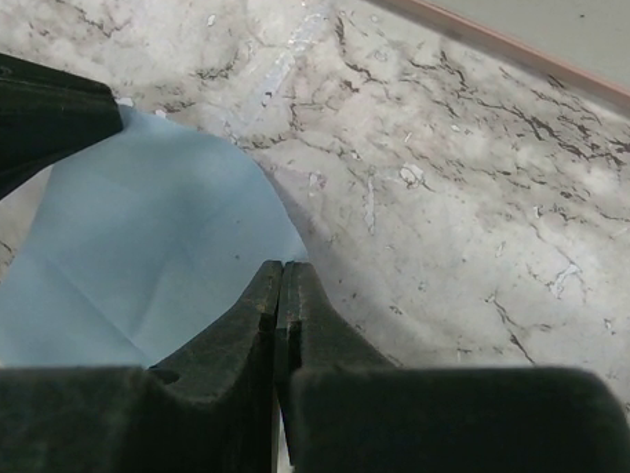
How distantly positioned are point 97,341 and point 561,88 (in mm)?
195

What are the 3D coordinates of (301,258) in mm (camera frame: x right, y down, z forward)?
(-5, 7, 180)

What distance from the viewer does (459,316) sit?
7.12 inches

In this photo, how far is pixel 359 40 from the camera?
0.626 feet

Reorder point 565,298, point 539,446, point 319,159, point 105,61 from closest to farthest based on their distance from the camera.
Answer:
point 539,446
point 565,298
point 319,159
point 105,61

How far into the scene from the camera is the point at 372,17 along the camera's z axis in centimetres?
18.9

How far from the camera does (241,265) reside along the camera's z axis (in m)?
0.19

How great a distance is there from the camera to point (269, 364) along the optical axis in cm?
8.7

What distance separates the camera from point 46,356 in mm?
225

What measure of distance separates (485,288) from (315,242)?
0.06 meters

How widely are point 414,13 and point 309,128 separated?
0.05 meters

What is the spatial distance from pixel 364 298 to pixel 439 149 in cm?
5.7

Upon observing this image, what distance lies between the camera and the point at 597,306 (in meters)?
0.17

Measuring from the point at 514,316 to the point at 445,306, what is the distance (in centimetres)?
2.2

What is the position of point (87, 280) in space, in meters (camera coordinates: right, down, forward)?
(-0.091, 0.018, 0.217)

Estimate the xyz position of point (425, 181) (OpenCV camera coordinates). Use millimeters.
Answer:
(37, -19, 184)

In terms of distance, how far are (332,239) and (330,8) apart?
8.4cm

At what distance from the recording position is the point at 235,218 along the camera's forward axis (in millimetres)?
191

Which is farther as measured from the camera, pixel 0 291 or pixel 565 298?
pixel 0 291

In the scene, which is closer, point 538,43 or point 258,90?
point 538,43

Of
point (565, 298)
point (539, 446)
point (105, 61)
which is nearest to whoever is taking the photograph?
point (539, 446)

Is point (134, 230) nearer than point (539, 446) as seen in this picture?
No

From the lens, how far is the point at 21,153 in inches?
6.27
